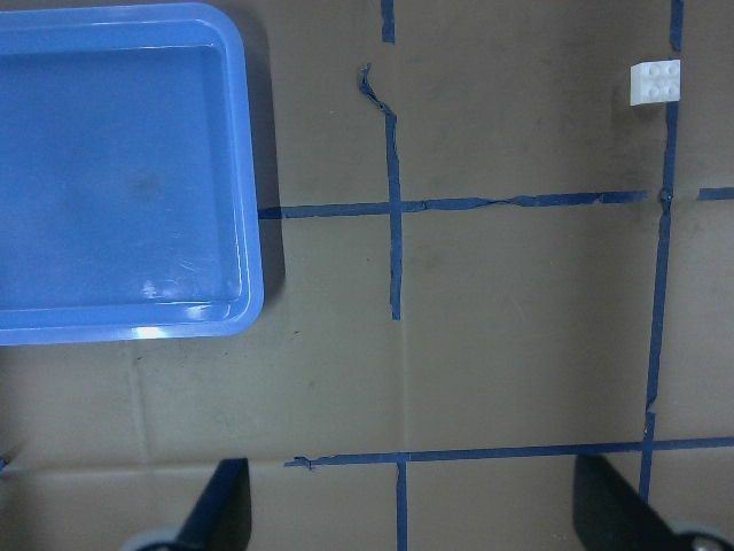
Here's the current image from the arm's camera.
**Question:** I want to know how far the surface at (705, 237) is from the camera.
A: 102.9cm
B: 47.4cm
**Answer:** B

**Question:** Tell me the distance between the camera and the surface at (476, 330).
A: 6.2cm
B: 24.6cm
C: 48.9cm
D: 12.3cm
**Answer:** C

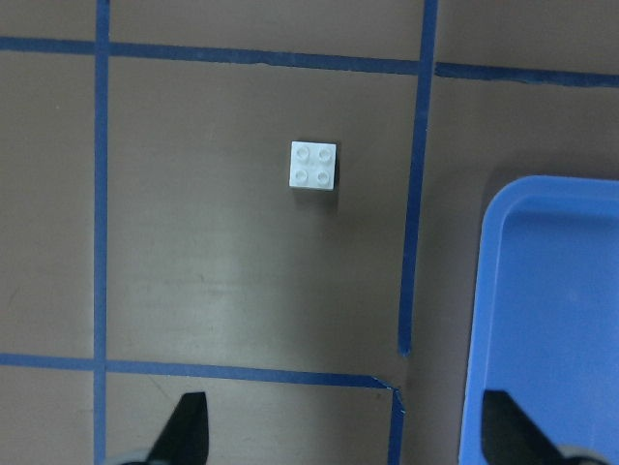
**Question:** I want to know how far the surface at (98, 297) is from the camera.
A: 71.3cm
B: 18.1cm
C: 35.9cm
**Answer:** C

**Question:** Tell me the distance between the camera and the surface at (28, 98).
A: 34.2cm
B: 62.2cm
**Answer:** A

